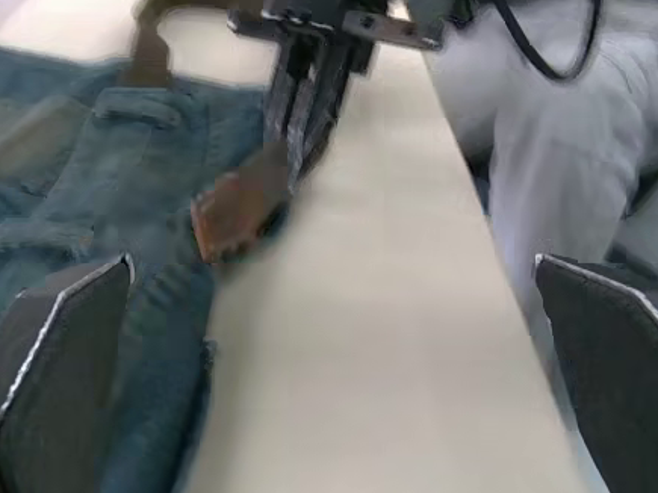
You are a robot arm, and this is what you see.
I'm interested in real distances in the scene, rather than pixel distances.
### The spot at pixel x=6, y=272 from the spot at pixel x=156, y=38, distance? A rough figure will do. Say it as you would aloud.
twenty-six centimetres

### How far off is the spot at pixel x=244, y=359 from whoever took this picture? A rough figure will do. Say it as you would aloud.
twenty-five centimetres

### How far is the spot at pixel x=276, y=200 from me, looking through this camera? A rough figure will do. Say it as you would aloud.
thirty centimetres

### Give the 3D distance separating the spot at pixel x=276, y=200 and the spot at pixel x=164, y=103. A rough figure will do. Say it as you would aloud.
twelve centimetres

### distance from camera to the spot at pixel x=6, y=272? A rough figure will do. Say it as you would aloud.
twenty-four centimetres

